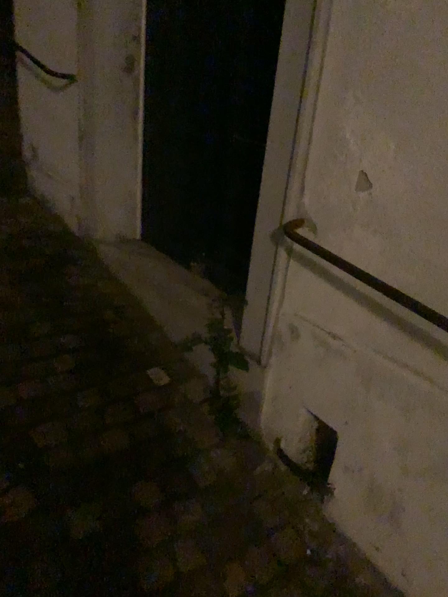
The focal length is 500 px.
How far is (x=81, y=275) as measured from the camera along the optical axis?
230cm

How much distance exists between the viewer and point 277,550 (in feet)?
4.42

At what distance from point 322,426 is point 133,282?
108 cm

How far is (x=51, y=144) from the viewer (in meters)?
2.67

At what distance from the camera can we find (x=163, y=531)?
133 cm

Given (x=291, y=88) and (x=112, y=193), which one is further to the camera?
(x=112, y=193)

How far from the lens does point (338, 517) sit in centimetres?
141

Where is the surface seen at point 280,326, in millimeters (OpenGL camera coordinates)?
(170, -103, -1492)

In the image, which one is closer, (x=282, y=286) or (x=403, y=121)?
(x=403, y=121)

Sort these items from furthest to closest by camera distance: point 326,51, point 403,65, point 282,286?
point 282,286
point 326,51
point 403,65

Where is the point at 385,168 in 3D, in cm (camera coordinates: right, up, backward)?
(37, 28, -114)

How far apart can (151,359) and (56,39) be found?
161cm

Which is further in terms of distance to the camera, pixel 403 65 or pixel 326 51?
pixel 326 51

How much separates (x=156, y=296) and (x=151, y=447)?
66cm

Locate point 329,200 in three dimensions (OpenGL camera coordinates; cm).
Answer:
(27, 23, -127)

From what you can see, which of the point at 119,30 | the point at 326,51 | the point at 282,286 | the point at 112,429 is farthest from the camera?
the point at 119,30

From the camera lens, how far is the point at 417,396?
3.86ft

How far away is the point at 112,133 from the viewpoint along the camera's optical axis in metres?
2.28

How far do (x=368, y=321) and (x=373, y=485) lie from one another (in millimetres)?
436

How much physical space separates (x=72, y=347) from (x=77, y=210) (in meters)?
0.90

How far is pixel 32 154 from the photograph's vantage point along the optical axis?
2.88 meters

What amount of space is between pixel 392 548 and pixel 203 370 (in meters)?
0.84

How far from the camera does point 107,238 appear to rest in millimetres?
2467
